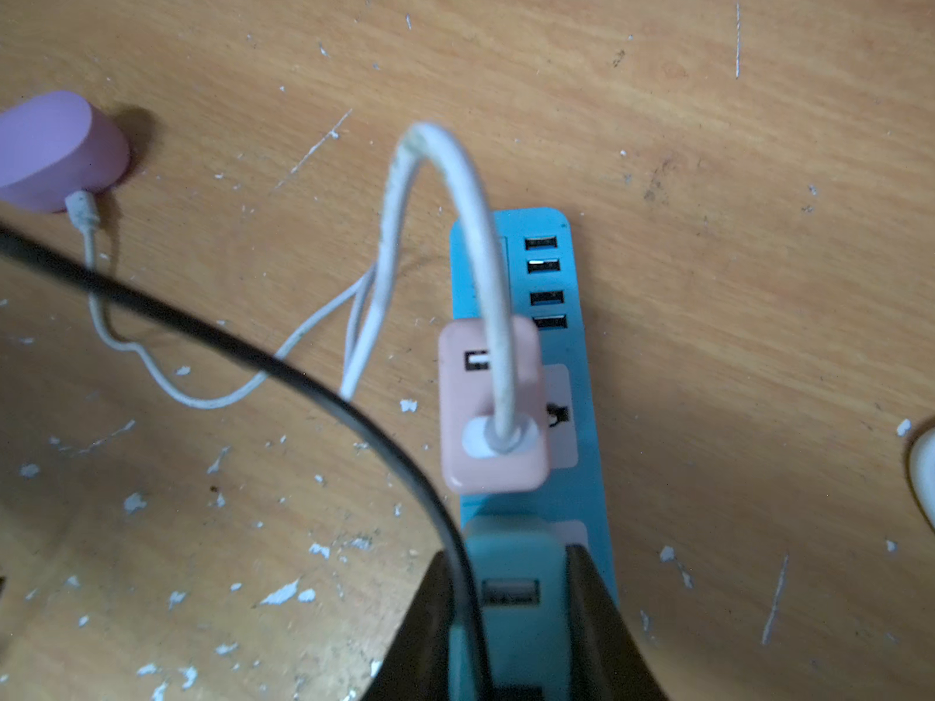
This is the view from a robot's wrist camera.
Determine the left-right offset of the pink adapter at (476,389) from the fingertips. 0.5cm left
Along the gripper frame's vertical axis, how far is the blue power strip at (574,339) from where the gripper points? 2.7cm up
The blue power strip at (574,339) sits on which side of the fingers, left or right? right
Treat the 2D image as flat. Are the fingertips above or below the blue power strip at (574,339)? below
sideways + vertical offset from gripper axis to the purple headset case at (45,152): 20.9cm left, then 8.2cm up
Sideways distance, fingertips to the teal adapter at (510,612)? 0.2cm right
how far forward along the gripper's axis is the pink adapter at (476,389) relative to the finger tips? 1.4cm
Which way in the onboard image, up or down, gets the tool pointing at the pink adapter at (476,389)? up
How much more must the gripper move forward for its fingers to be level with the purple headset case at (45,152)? 13.3cm
